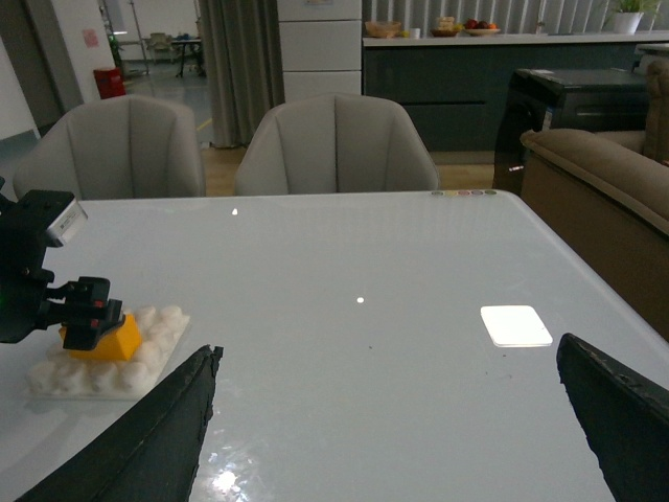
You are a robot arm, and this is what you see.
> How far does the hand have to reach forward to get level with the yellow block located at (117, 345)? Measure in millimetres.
238
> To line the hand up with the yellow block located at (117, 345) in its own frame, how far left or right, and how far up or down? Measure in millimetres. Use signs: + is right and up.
-228, -216
